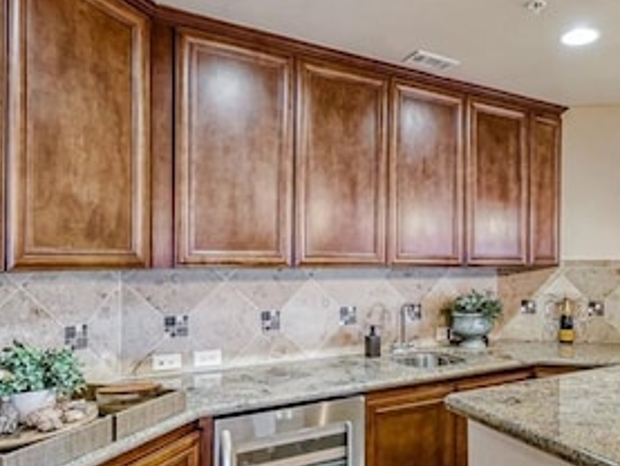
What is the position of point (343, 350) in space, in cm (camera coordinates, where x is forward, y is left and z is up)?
(312, -22, -66)

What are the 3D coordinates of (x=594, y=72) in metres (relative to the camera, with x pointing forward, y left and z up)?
(2.83, -1.55, 0.87)

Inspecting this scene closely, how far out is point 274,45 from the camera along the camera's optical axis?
8.80ft

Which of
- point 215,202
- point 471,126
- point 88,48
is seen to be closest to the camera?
point 88,48

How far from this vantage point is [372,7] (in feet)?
7.54

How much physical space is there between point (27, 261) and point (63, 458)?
0.63 metres

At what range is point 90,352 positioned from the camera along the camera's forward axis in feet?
8.33

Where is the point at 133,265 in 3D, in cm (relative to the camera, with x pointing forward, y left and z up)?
(234, 64, -13)

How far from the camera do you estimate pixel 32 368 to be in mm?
1712

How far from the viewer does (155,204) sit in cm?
246

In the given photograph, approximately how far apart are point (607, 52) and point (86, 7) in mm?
2213

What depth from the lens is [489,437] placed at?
140cm

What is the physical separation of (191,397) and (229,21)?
61.3 inches

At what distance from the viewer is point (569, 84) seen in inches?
120

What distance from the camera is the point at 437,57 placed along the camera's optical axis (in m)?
2.76

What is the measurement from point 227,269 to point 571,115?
244 cm

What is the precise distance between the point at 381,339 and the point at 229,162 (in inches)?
51.9

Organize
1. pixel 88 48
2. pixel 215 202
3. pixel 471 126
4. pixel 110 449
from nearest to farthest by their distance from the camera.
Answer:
1. pixel 110 449
2. pixel 88 48
3. pixel 215 202
4. pixel 471 126

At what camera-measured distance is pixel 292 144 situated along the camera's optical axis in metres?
2.72

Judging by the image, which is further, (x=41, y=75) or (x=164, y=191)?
(x=164, y=191)

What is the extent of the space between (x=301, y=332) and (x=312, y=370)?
34 centimetres

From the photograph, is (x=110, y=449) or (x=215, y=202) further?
(x=215, y=202)

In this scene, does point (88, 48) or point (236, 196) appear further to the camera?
point (236, 196)
